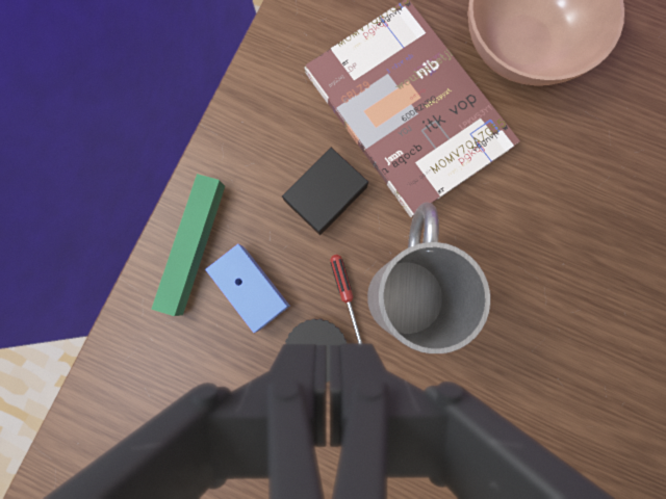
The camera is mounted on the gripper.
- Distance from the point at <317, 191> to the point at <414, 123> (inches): 4
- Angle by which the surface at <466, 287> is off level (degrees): 90
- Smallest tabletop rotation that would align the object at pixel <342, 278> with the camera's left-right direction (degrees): 74
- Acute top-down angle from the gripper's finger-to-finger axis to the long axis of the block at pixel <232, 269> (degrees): 51
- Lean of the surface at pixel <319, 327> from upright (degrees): 90
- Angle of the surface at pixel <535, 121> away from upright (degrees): 90
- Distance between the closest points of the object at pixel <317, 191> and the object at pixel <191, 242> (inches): 2
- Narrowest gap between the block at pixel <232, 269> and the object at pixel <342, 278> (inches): 2
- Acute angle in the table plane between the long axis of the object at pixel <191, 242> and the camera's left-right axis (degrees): 74
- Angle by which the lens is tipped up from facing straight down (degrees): 7
